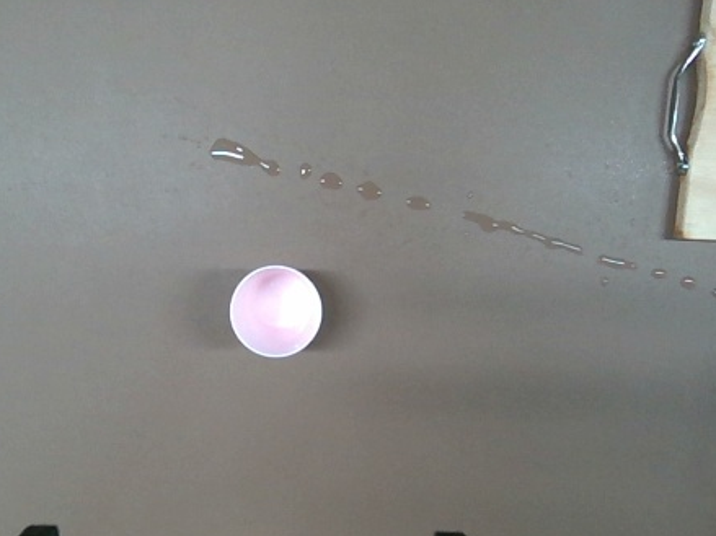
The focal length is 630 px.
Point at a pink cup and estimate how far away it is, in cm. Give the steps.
Location: (278, 310)
Endpoints: (229, 311), (322, 311)
Size in the image = 322 - 229 = 93 px
Physical size ≈ 8.5 cm
Distance = focal length * physical size / size in the image = 630 * 8.5 / 93 = 57.6 cm
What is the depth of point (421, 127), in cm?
57.9
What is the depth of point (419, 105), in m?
0.57
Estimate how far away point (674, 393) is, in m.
0.61
